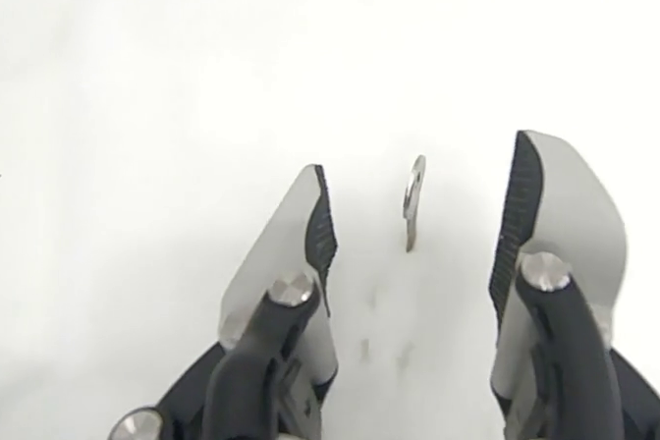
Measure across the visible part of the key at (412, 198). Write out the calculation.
Physical span ≈ 3.2 cm
Endpoints: (405, 251), (418, 155)
Span in pixels = sqrt((418 - 405)^2 + (251 - 155)^2) = 97 px
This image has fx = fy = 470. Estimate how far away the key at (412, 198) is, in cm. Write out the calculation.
Distance = focal length * physical span / span in pixels = 470 * 3.2 / 97 = 15.5 cm
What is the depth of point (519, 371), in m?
0.08
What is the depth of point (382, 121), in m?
0.16
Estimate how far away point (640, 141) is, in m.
0.17
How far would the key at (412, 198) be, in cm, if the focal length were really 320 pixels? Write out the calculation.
Distance = focal length * physical span / span in pixels = 320 * 3.2 / 97 = 10.6 cm
